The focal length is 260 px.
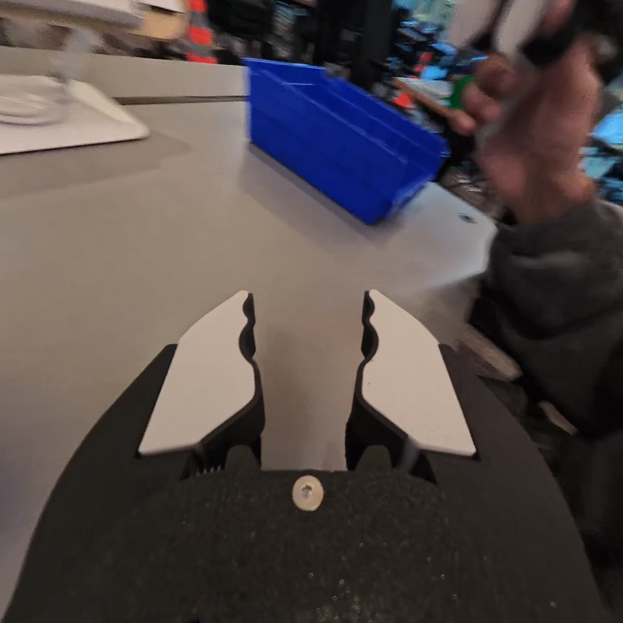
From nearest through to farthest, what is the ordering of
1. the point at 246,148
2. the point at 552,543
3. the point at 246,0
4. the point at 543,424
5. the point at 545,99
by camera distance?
the point at 552,543 < the point at 545,99 < the point at 543,424 < the point at 246,148 < the point at 246,0

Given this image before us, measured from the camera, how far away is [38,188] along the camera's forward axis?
25.4 centimetres

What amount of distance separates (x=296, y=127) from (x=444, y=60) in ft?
18.426

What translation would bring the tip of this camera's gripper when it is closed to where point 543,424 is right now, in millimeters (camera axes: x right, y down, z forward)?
(304, 157, 197)

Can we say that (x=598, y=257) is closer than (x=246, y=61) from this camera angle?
Yes

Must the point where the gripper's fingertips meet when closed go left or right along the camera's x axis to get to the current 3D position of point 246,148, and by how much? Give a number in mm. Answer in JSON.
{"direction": "left", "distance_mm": 106}

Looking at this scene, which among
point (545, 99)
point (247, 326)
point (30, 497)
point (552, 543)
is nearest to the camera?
point (552, 543)

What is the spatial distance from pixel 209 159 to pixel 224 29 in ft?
9.536

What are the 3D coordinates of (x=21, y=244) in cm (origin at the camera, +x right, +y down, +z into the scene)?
(-23.9, -5.6, 21.6)

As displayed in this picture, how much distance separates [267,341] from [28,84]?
18.34 inches

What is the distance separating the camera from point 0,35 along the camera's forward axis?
0.985 metres

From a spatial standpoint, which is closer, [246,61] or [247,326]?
[247,326]

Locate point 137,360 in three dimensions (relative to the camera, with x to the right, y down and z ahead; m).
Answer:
(-0.128, 0.036, 0.192)

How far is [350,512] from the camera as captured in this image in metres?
0.047

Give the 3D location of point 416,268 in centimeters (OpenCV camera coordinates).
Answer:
(15.2, -6.2, 37.8)

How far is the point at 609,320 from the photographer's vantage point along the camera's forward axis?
0.281 meters

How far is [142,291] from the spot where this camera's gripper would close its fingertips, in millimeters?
165

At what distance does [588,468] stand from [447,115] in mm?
1658

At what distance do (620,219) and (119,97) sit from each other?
656mm

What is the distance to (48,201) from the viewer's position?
249mm

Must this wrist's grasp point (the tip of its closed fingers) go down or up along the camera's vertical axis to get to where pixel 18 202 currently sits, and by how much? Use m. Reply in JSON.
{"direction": "up", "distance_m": 0.090}

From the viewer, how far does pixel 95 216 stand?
256 millimetres

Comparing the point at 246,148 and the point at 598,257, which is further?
the point at 246,148

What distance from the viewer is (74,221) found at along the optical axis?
244mm

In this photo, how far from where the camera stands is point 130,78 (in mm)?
451

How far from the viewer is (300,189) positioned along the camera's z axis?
0.410 m

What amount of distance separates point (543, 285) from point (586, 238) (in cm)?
5.8
